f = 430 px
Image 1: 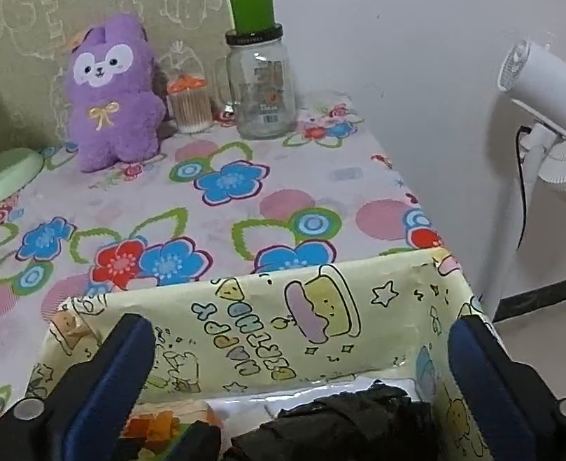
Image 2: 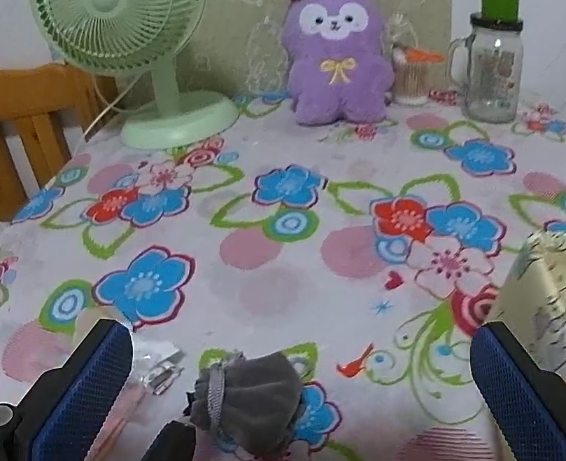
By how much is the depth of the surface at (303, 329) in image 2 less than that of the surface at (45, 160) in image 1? 0.329m
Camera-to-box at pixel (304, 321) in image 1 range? approx. 0.207m
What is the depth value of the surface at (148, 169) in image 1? approx. 0.527m
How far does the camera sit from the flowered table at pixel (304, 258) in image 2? approx. 0.343m
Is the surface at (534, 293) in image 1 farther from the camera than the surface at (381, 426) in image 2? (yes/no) yes
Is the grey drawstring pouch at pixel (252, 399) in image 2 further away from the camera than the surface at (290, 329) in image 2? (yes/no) no
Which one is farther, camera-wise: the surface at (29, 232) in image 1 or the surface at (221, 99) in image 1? the surface at (221, 99) in image 1
